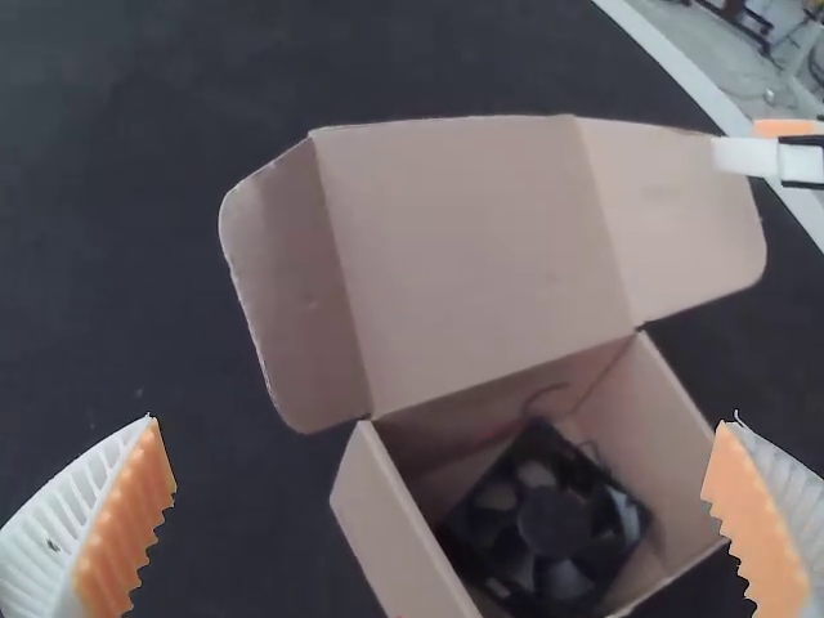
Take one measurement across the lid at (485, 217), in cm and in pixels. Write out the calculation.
Physical size ≈ 12.7 cm
Endpoints: (454, 119), (533, 366)
Apparent size = √((533 − 454)² + (366 − 119)²) = 259 px
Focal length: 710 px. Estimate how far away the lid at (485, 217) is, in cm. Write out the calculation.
Depth = focal length × physical size / apparent size = 710 × 12.7 / 259 = 34.8 cm
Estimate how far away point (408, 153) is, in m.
0.323
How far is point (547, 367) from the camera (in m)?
0.359
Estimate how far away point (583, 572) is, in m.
0.355
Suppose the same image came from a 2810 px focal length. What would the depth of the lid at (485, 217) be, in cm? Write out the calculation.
Depth = focal length × physical size / apparent size = 2810 × 12.7 / 259 = 137.8 cm
